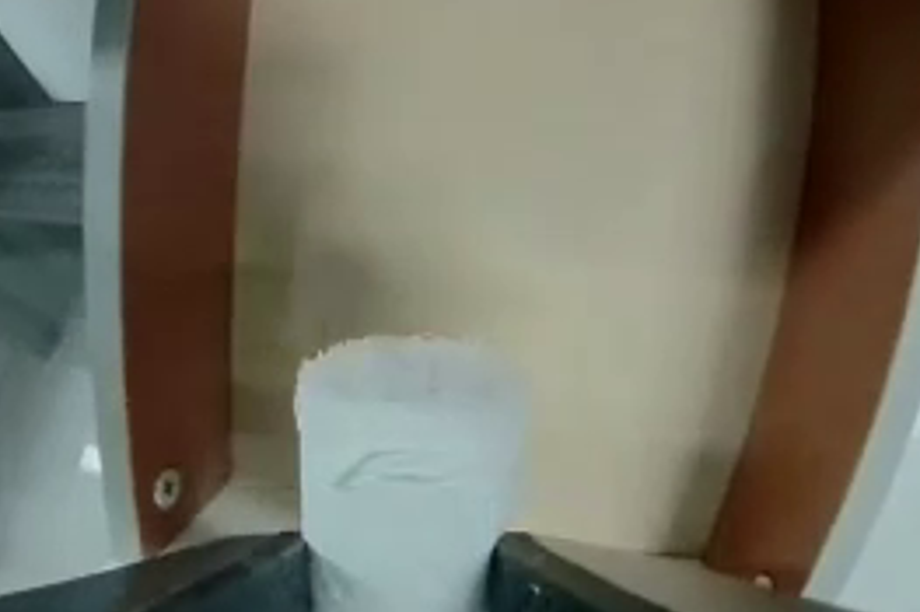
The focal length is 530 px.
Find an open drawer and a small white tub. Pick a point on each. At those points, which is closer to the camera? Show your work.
Open drawer: pixel (526, 138), depth ≈ 14.3 cm
Small white tub: pixel (407, 480), depth ≈ 8.8 cm
Comparison: 8.8 < 14.3
Closer: small white tub
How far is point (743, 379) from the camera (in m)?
0.146
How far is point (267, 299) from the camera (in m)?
0.165
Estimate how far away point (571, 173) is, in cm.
14.3
